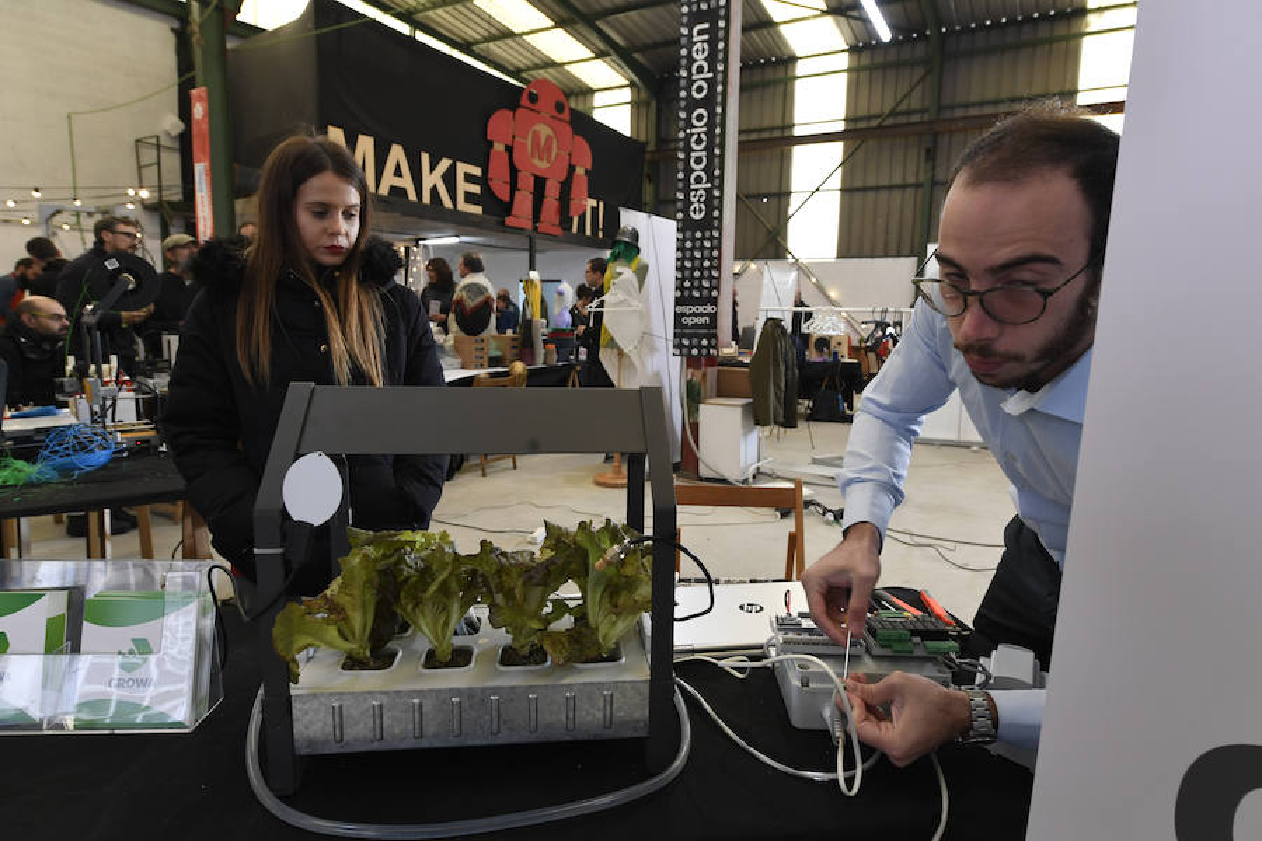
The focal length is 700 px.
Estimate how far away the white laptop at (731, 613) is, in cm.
119.3
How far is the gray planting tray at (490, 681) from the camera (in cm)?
71.1
